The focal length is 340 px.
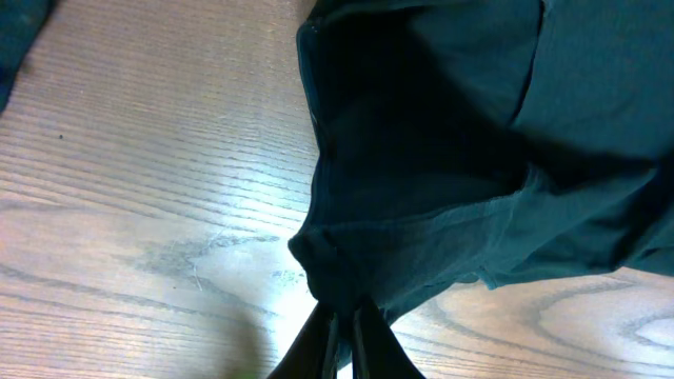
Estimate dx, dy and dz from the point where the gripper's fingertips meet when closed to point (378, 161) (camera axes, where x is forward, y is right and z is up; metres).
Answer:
(0.146, 0.028, 0.054)

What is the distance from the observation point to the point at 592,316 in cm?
29.7

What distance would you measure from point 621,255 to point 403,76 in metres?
0.229

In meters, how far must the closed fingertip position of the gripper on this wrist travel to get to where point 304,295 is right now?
0.189

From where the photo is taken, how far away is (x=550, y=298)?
0.948 ft

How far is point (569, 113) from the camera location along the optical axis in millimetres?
254

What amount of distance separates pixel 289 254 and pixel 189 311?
0.314 ft

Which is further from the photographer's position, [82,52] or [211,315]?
[211,315]

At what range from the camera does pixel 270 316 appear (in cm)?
27.9

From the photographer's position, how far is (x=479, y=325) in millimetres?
293

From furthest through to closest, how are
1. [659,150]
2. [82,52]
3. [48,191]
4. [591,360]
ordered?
1. [591,360]
2. [659,150]
3. [48,191]
4. [82,52]

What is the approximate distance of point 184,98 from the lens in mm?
227

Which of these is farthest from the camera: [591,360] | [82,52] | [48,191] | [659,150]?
[591,360]

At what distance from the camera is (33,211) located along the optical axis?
243 millimetres

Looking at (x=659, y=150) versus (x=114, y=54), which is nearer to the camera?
(x=114, y=54)

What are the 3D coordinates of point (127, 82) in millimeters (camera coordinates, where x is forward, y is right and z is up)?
(222, -139, 70)

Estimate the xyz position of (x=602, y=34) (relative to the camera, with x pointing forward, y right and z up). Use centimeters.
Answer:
(23.5, 18.3, 10.8)

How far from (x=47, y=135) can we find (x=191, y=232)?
0.113 m

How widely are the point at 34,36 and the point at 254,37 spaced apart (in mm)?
131

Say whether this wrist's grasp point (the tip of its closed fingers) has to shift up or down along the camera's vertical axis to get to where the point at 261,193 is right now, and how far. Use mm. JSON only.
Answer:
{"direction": "up", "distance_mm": 32}

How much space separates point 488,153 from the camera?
261 millimetres

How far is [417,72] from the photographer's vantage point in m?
0.242

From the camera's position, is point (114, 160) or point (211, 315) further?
point (211, 315)

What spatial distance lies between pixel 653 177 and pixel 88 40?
41.9 centimetres

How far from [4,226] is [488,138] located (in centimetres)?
36.1

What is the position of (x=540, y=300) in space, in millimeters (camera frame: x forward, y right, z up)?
(289, 171, -94)

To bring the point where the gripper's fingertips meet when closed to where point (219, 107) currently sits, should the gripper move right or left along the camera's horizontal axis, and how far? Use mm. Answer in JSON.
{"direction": "left", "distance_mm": 80}
